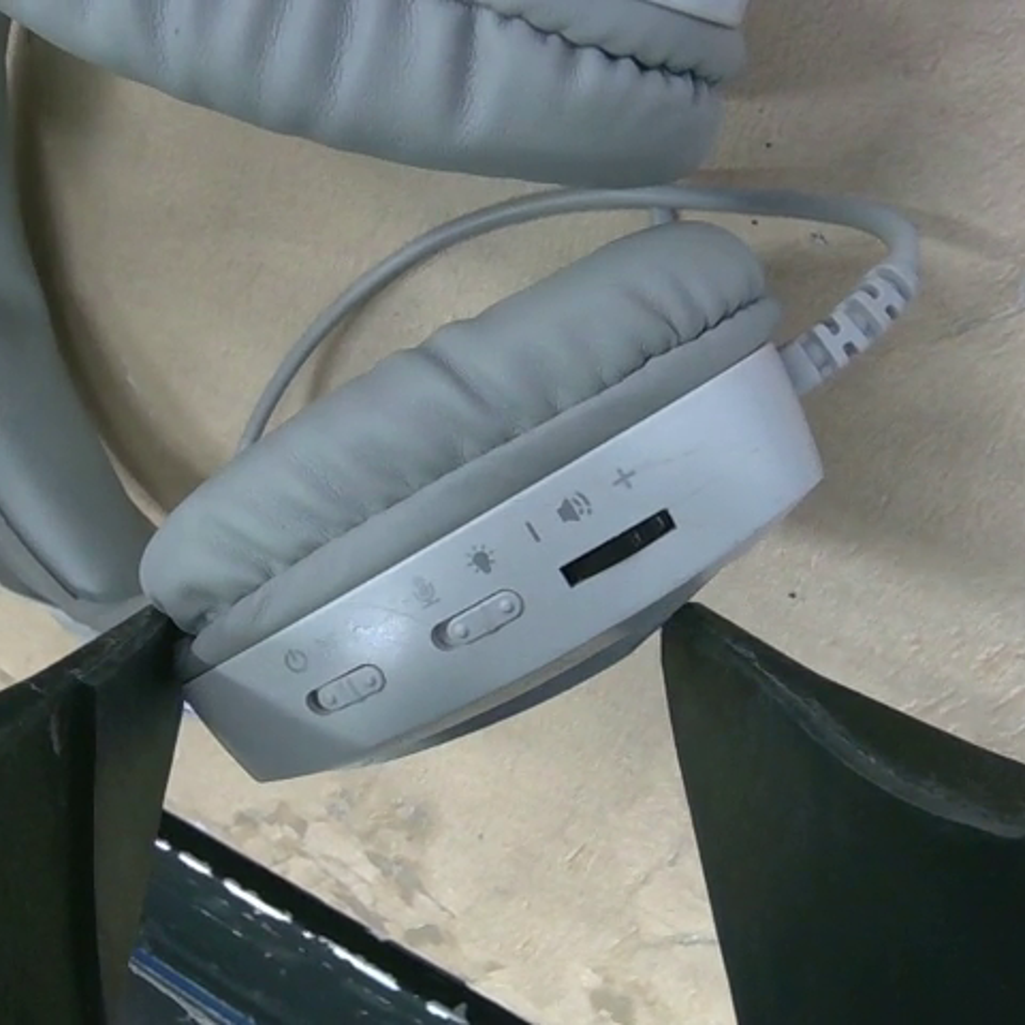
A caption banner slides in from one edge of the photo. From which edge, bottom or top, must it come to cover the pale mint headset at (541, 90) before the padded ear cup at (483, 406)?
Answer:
top
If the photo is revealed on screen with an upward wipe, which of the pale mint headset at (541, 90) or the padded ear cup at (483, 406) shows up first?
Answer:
the padded ear cup
